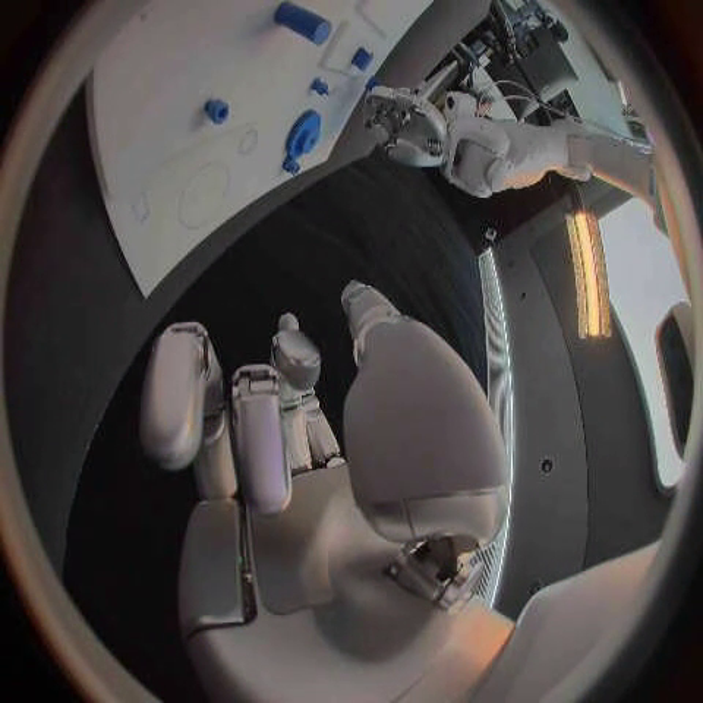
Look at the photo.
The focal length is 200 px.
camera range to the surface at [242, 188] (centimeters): 19.5
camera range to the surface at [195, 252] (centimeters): 20.9
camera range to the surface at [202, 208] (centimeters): 15.6
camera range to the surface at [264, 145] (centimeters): 17.1
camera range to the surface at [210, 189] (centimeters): 14.7
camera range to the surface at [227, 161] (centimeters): 14.2
